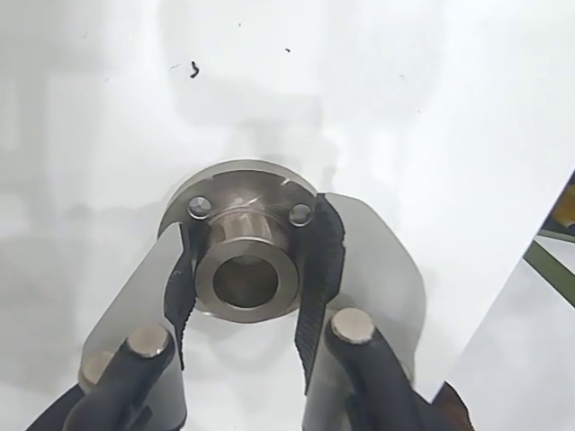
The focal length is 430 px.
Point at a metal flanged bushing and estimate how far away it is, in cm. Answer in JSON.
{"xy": [247, 215], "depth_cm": 12.0}
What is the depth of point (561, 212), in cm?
64.7
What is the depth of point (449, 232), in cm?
13.7
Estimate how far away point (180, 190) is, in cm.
12.8
